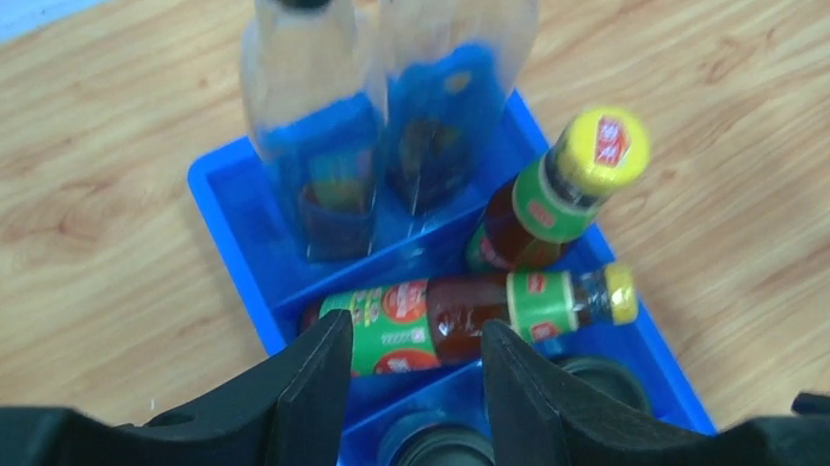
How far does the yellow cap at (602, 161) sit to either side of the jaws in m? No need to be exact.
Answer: 0.07 meters to the right
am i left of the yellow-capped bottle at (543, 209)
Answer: Yes
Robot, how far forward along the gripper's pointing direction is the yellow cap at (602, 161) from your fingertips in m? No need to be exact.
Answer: Around 0.07 meters
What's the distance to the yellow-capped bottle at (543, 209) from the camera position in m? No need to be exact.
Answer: Around 0.23 meters
